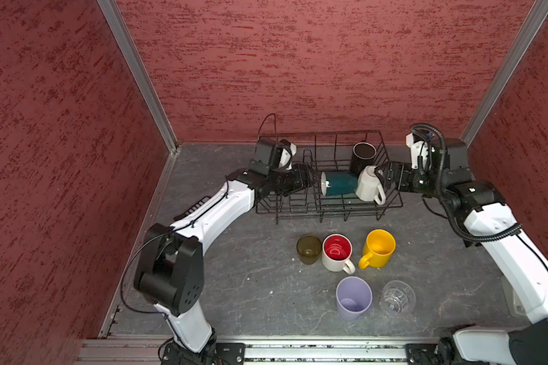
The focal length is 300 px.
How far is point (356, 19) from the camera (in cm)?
88.0
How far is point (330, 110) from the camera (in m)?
1.136
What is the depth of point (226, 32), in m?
0.912
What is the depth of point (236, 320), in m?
0.816
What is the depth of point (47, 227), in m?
0.662
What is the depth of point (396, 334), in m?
0.799
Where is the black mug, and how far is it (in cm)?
(361, 151), 105.3 cm
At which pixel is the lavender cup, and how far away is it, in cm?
(354, 295), 77.5 cm
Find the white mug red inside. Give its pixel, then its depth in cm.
(337, 250), 93.5 cm
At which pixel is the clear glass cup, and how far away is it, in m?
(398, 298), 0.849 m
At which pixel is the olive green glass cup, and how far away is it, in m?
(308, 246), 0.878 m
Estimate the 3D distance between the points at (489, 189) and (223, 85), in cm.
86.7
